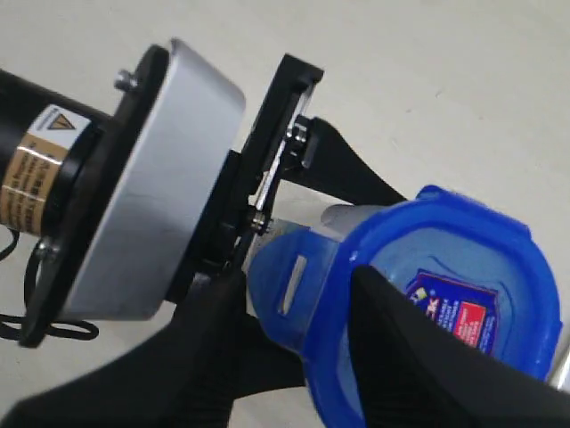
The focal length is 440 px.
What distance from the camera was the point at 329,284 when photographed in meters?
0.117

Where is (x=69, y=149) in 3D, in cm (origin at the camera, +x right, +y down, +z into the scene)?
(-5.7, -1.2, 11.7)

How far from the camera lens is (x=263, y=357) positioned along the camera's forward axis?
0.137 meters

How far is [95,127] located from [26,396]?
310mm

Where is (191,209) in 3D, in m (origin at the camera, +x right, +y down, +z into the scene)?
(-0.026, 0.004, 0.123)

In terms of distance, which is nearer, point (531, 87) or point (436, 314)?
point (436, 314)

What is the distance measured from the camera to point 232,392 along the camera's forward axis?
104 mm

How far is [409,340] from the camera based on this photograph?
0.078 m

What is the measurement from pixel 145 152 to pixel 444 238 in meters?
0.087

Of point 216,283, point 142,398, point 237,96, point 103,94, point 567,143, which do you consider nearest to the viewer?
point 142,398

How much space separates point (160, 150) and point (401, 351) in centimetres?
7.5

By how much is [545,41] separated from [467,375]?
0.354 meters

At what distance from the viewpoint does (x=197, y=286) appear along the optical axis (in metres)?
0.137

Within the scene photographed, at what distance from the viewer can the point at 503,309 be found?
13.6cm

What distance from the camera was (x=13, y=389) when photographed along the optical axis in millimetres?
340

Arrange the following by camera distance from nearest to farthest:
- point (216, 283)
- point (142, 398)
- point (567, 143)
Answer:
point (142, 398)
point (216, 283)
point (567, 143)

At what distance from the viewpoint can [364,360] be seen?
0.342 ft

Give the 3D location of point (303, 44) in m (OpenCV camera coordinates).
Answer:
(0.016, -0.126, 0.367)

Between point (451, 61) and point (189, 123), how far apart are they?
0.289m

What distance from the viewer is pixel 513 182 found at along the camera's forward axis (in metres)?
0.319

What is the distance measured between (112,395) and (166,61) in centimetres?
8.2

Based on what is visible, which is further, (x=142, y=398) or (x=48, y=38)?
(x=48, y=38)

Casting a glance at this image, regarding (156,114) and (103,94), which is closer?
(156,114)
